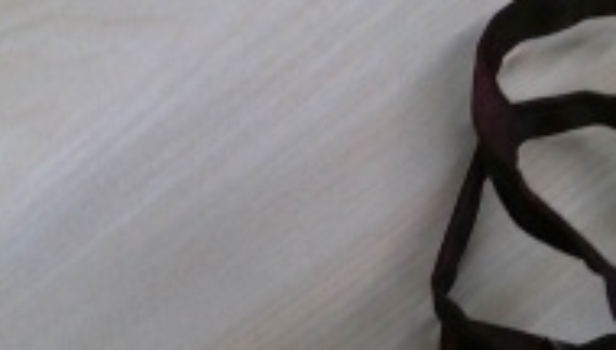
What is the distance between the camera and the spot at pixel (x=546, y=196)? The depth is 16.8 cm.
How far apart, point to point, are the spot at pixel (x=202, y=303) and the spot at pixel (x=303, y=228)? Estimated: 2.9 cm.
depth of the spot at pixel (x=303, y=228) Roughly 16.5 cm.
